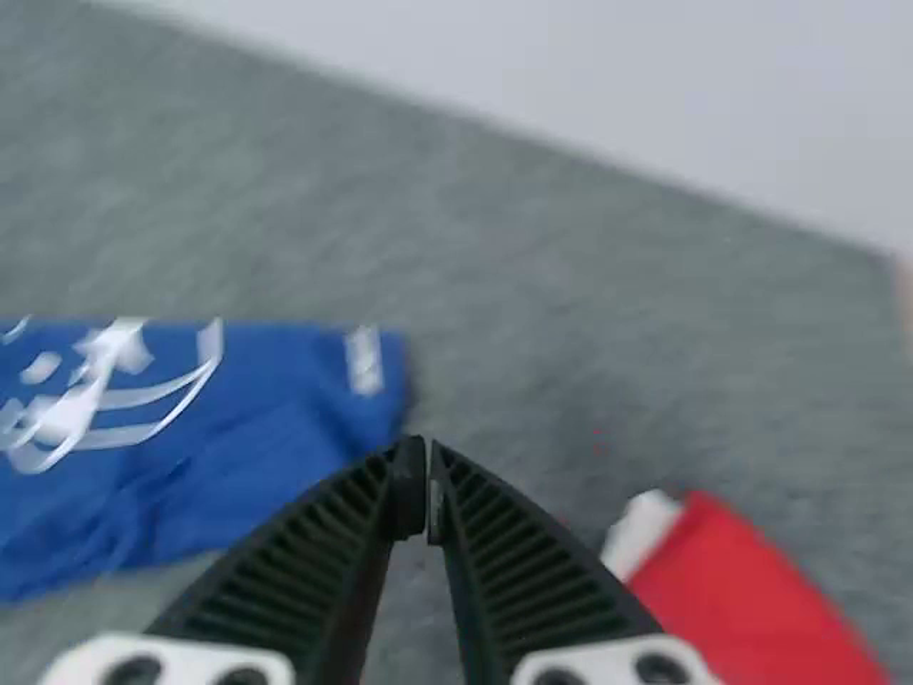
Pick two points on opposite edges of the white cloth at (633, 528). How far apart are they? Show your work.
True span ≈ 2.6 cm
Edge pixels: (619, 518), (657, 546)
Span in pixels = √((657 - 619)² + (546 - 518)²) = 47 px
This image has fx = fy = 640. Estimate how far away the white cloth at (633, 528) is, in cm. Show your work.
Distance = focal length × true span / span in pixels = 640 × 2.6 / 47 = 35.4 cm
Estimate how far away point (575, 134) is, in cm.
50.2
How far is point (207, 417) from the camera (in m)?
0.344
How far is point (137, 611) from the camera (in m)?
0.308
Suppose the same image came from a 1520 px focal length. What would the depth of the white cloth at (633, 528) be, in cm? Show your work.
Distance = focal length × true span / span in pixels = 1520 × 2.6 / 47 = 84.1 cm
